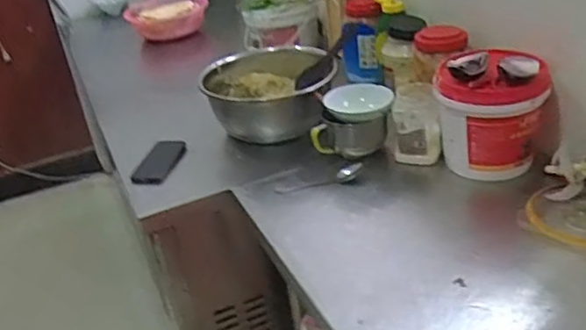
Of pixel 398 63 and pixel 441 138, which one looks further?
pixel 398 63

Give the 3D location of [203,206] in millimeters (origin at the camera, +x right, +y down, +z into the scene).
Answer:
(-194, 91, 1337)

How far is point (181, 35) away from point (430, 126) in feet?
4.758

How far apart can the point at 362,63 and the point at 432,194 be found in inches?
21.68

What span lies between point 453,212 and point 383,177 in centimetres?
19.9

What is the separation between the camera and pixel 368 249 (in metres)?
1.053

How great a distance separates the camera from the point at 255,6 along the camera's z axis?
6.194 ft

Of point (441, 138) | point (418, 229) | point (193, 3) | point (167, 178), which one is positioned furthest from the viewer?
point (193, 3)

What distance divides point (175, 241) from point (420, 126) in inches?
23.08

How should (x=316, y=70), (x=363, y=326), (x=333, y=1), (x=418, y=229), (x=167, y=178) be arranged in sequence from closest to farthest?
(x=363, y=326) → (x=418, y=229) → (x=167, y=178) → (x=316, y=70) → (x=333, y=1)

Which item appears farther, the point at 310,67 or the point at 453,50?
the point at 310,67

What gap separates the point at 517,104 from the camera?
111.0 cm

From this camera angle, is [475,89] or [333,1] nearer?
[475,89]

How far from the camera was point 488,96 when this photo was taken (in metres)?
1.124

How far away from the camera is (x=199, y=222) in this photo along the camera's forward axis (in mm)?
1342

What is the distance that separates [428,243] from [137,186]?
632mm

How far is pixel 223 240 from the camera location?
1392mm

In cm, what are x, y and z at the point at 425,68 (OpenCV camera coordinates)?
(28.7, -20.9, 132.5)

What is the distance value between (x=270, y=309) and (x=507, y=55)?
0.828 meters

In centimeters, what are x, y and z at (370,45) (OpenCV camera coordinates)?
(20.8, -32.1, 164.2)

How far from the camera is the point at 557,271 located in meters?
0.951

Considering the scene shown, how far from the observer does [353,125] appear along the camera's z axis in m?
1.336

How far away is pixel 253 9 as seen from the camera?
6.172 ft
